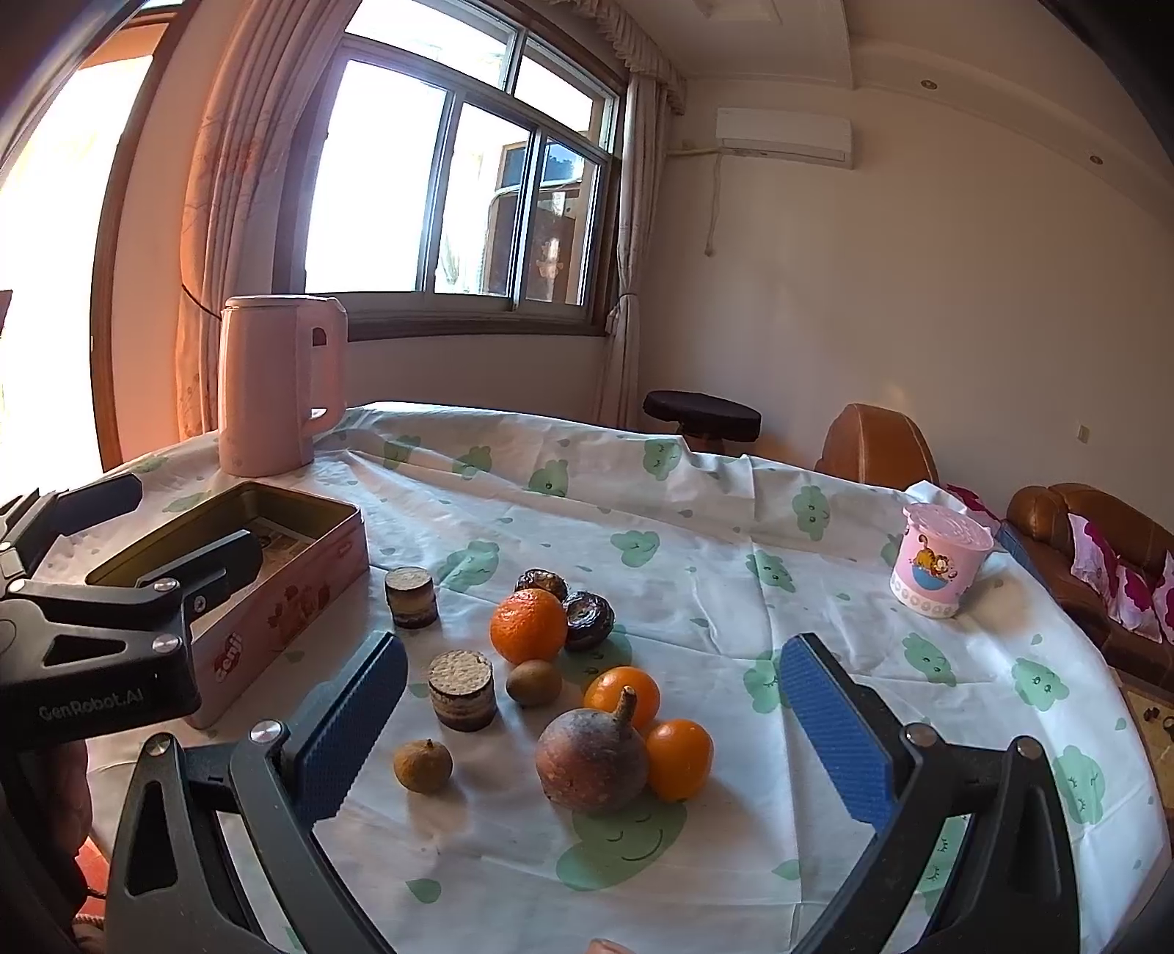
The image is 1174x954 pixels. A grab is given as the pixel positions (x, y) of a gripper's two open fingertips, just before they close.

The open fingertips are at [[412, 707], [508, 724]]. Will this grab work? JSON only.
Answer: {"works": true}

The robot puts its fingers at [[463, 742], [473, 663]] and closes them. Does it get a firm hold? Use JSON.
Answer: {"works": true}

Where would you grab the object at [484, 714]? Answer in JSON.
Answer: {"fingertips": [[412, 702], [514, 696]]}

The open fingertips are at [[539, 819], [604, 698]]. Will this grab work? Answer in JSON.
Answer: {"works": true}

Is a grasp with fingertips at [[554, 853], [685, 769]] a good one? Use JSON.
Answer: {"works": false, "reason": "slips"}

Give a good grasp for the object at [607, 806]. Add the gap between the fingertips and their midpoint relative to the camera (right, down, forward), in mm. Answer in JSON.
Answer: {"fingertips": [[538, 698], [661, 826]], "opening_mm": 85, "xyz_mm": [1, 108, 170]}

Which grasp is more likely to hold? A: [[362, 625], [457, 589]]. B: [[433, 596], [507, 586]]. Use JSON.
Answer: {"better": "A", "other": "finger_hits_object"}

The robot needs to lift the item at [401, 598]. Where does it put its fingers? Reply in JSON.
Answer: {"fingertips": [[373, 608], [450, 600]]}

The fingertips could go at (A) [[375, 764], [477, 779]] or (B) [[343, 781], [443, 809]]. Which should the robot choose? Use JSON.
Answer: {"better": "A", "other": "slips"}

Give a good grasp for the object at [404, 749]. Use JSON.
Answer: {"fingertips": [[412, 813], [436, 735]]}

